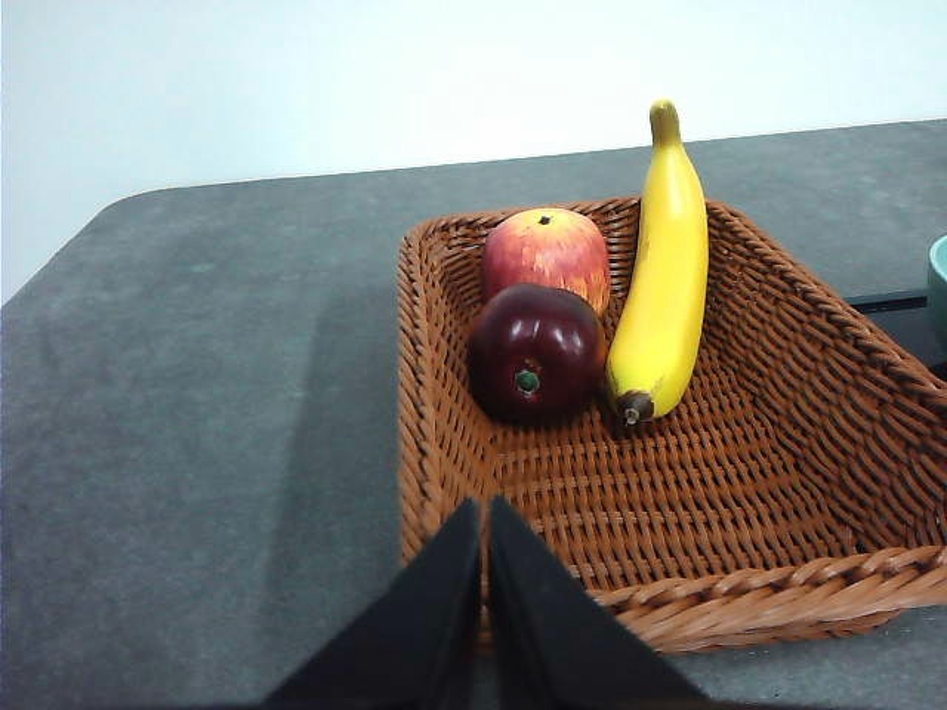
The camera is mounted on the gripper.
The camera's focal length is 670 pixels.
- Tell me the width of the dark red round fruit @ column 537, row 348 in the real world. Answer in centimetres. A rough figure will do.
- 6 cm.
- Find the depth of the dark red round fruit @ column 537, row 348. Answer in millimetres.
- 288 mm.
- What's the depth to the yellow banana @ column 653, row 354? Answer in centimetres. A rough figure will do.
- 30 cm.
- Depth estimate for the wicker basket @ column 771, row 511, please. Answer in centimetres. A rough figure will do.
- 27 cm.
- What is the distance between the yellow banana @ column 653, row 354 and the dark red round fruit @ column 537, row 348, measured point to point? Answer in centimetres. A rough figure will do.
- 5 cm.
